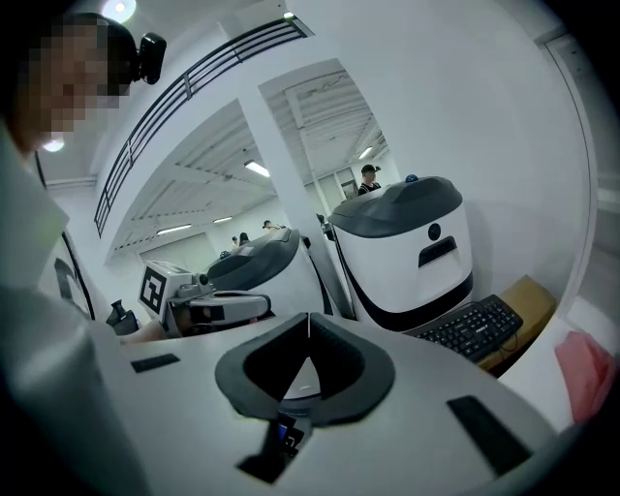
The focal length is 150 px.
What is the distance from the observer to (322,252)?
1154mm

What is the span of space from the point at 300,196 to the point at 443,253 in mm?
962

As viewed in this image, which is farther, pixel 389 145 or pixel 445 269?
pixel 389 145

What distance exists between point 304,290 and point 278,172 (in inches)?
36.72

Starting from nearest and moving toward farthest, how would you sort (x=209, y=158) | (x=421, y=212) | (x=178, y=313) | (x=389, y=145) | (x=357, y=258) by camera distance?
(x=178, y=313), (x=421, y=212), (x=357, y=258), (x=389, y=145), (x=209, y=158)

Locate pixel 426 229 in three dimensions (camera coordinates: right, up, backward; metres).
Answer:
(0.354, 0.047, -0.372)

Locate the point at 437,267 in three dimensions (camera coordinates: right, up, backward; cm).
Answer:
(43.2, -7.8, -40.0)

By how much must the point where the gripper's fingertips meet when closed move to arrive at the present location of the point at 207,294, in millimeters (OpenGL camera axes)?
(-157, -27, -97)

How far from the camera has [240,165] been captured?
264.7cm

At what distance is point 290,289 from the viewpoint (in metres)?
0.507

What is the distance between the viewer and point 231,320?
169 mm

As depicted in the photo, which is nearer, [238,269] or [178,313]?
[178,313]

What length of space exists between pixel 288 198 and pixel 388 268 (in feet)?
2.960

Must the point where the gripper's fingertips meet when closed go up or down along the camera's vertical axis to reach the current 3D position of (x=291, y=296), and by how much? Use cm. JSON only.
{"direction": "down", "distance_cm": 13.5}

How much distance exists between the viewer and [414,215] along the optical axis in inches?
14.71

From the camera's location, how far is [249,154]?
8.019 feet

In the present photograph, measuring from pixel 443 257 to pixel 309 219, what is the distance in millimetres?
887

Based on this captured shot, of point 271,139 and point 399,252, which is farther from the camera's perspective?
point 271,139

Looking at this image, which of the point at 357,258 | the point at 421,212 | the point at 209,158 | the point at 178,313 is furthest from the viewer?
the point at 209,158

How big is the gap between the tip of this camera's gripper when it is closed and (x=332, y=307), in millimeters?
609

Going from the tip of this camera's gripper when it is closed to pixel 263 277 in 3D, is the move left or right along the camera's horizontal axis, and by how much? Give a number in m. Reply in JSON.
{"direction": "left", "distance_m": 0.147}

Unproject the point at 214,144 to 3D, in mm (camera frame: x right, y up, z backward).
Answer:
(-1409, 1486, -1705)

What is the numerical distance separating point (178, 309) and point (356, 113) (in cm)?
371.1

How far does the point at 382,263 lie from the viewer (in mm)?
434

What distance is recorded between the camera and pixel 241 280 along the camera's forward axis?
460 millimetres

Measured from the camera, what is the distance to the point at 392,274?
0.427 m

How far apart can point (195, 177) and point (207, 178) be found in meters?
0.299
